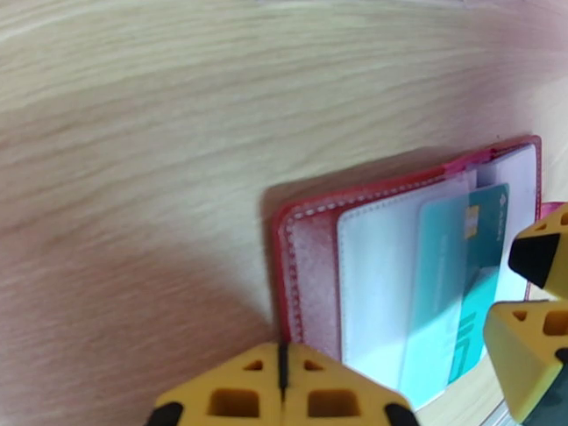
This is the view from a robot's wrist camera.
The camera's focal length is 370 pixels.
Q: How should I move, left or right, to get my gripper in line with the wallet located at <349, 246>?
A) right B) left
A: A
Q: End effector frame, image vertical: up or down toward the wallet located at <349, 246>?
A) up B) down
A: A
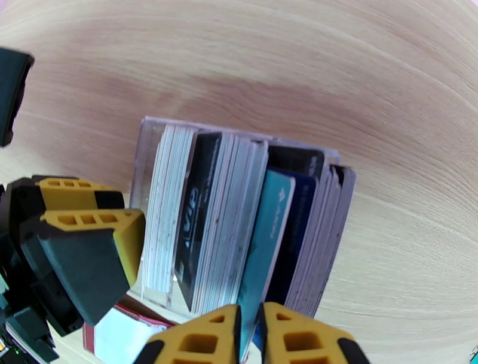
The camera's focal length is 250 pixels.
Q: How should I move, left or right, to get my gripper in line with the black VIP card located at <195, 205>?
A) left B) right
A: A
Q: End effector frame, image vertical: up or down toward the black VIP card located at <195, 205>?
A) up B) down
A: A
